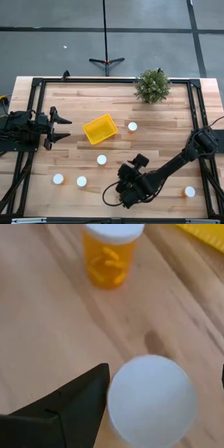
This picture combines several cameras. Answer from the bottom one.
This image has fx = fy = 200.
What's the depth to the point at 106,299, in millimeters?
188
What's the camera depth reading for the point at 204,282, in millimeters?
207
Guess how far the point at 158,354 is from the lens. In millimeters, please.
176
